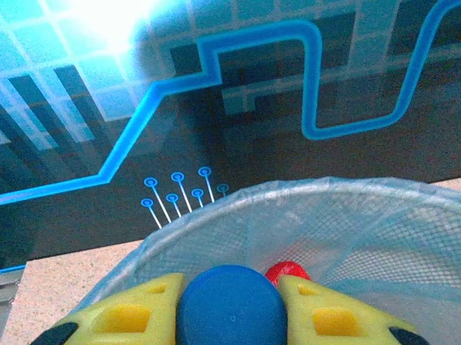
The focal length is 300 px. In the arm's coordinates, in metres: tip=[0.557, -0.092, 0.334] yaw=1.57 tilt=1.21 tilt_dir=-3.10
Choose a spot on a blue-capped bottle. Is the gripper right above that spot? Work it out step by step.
Blue-capped bottle: pixel (231, 319)
Spot straight below the gripper: (231, 293)
Offset right in the picture ≈ 0.001 m
Offset up in the picture ≈ -0.012 m
Picture right, in the arm's axes = (cos(yaw), sin(yaw)) = (cos(1.57), sin(1.57)) = (0.001, 1.000)
Picture up, in the arm's axes = (-sin(yaw), cos(yaw)) = (-1.000, 0.001)
Move = offset right × picture right + offset up × picture up = 0.001 × (0.001, 1.000) + (-0.012) × (-1.000, 0.001) = (0.012, 0.001) m
Target = tip + move = (0.557, -0.092) + (0.012, 0.001) = (0.569, -0.091) m
Length of the move = √(0.012² + 0.001²) = 0.012 m
Lined up (within 0.02 m)? 0.012 < 0.02, so yes
